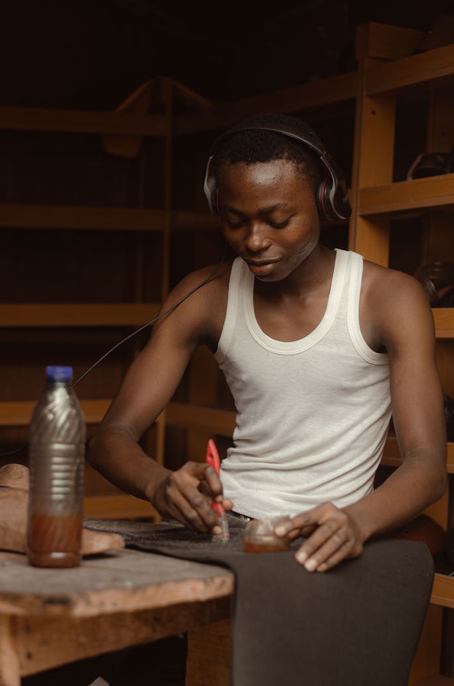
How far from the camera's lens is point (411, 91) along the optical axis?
9.05ft

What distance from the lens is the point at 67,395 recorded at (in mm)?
1272

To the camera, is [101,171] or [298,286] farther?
[101,171]

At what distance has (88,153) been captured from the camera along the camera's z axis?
411 centimetres

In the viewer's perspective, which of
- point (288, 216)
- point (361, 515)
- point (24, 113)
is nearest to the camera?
point (361, 515)

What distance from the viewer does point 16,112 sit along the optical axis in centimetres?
362

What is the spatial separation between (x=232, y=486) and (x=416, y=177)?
1.21 m

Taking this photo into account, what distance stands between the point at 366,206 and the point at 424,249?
0.30 metres

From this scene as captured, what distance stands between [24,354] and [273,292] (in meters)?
2.27

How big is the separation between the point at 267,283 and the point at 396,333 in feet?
1.16

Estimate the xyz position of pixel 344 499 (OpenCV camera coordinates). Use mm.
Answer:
(241, 321, 1888)

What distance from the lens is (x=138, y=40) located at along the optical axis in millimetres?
4158

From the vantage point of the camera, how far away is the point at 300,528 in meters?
1.40

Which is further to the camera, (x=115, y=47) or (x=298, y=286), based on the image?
(x=115, y=47)

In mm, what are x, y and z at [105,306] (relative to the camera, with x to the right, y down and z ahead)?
(-491, -149, 3719)

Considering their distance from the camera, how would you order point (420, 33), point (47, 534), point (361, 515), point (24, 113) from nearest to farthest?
point (47, 534) → point (361, 515) → point (420, 33) → point (24, 113)

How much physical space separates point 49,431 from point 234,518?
642mm

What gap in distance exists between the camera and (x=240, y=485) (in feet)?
6.40

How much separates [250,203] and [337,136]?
5.93ft

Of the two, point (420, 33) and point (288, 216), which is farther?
point (420, 33)

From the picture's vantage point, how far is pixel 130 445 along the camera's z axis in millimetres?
1844

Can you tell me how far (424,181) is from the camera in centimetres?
257

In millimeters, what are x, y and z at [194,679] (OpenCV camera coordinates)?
(-53, 556, 1521)
